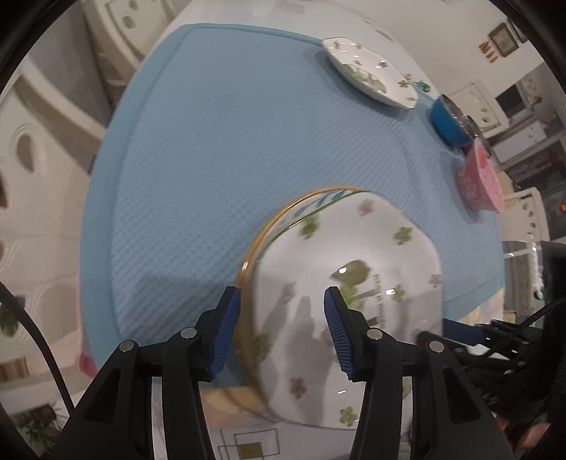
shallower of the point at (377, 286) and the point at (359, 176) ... The point at (377, 286).
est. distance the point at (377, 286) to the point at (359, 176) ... 0.113 m.
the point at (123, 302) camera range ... 0.120 m.
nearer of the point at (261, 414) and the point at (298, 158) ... The point at (261, 414).
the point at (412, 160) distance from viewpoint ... 0.250 m.
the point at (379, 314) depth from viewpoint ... 0.166 m.
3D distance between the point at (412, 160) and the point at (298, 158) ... 0.180 m.
